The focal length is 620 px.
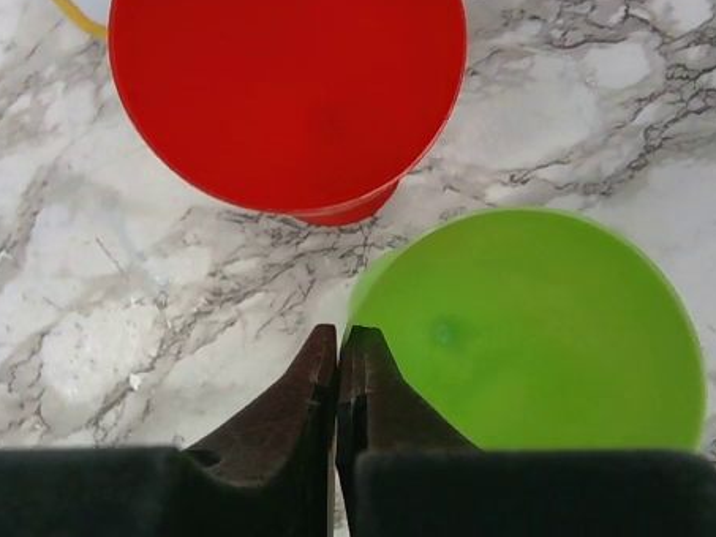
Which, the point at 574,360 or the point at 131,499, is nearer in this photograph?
the point at 131,499

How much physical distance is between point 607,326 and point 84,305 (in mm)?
252

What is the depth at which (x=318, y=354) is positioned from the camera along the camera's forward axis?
0.120m

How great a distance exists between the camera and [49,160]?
1.023 feet

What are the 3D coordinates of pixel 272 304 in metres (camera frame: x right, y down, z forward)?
(-0.042, 0.018, 0.312)

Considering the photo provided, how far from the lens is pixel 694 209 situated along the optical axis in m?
0.304

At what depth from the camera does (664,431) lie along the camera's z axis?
0.534 ft

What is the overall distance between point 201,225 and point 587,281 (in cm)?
20.2

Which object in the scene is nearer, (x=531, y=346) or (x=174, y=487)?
(x=174, y=487)

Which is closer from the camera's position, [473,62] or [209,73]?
[209,73]

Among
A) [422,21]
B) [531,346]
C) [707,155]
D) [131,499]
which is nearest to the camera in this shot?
[131,499]

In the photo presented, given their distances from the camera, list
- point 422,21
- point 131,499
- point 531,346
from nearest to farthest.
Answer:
point 131,499 < point 422,21 < point 531,346

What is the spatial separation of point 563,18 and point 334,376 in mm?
258

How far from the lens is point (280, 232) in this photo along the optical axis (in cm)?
31.0

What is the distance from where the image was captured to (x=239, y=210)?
310 mm

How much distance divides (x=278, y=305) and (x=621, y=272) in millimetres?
186

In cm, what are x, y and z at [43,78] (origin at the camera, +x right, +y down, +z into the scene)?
(-15.6, -9.5, 31.0)

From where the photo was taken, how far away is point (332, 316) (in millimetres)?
312

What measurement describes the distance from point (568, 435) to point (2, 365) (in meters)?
0.278

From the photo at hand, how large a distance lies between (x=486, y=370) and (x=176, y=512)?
0.520 feet

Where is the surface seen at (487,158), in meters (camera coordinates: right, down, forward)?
(0.064, -0.054, 0.306)

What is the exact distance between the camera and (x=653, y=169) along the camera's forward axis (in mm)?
303

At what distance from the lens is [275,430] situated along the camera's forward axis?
0.086 m
